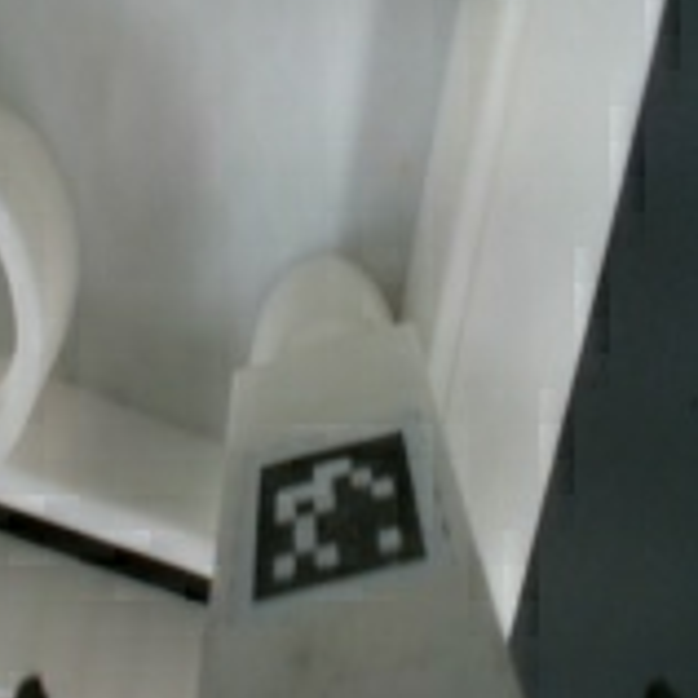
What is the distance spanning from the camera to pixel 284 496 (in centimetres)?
9.1

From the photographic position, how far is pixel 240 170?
0.139 meters

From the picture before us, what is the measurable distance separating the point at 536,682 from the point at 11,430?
123 millimetres

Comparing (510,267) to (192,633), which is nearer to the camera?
(510,267)

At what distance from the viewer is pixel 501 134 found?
0.380ft

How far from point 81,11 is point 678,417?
0.135 meters

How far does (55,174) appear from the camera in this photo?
0.133m

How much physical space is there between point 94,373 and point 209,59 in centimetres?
4.4

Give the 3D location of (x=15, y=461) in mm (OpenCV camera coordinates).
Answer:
(-60, 11, 122)

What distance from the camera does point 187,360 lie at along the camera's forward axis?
145 mm

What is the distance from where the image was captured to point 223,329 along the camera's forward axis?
144mm

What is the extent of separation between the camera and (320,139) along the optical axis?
13.9 cm

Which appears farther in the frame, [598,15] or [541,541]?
[541,541]

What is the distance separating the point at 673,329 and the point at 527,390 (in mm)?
51

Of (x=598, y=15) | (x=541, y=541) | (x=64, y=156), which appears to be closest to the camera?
(x=598, y=15)

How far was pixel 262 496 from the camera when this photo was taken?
9.1cm

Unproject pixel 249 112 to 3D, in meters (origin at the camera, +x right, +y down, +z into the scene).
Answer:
(-0.020, -0.026, 0.137)

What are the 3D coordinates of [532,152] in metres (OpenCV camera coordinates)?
(0.030, -0.018, 0.117)

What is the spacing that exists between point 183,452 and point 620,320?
95mm

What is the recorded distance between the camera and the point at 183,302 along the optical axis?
14.2 centimetres

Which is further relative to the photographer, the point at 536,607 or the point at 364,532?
the point at 536,607

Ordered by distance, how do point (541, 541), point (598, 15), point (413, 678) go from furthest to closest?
point (541, 541), point (598, 15), point (413, 678)

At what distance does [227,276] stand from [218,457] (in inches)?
0.86
